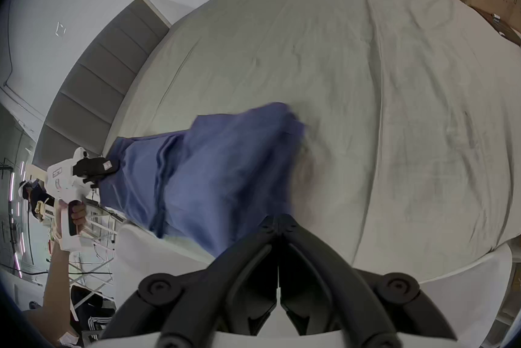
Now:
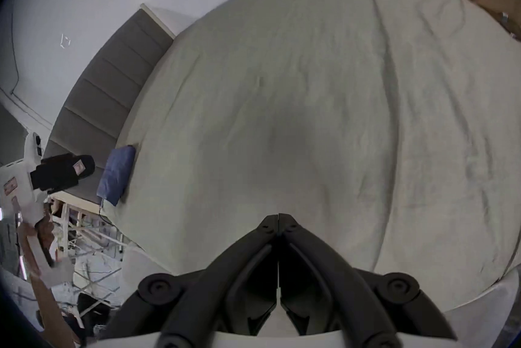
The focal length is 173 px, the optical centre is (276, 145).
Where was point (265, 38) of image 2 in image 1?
[262, 26]
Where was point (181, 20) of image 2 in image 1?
[177, 10]
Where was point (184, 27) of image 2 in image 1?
[181, 17]
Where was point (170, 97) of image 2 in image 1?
[168, 80]
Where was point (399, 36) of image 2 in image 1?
[385, 26]
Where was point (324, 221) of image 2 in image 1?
[314, 178]
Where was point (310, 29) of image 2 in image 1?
[304, 18]
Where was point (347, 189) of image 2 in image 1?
[335, 150]
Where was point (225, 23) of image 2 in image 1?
[222, 13]
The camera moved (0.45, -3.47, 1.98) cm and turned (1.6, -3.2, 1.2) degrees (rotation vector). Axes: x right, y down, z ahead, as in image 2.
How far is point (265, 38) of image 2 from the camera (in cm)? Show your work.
In image 1: (262, 26)
Lens distortion: too large to triangulate
Depth by eye ≈ 33.7 cm
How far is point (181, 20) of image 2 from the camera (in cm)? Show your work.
In image 1: (177, 10)
Lens distortion: too large to triangulate
Depth by eye ≈ 85.4 cm
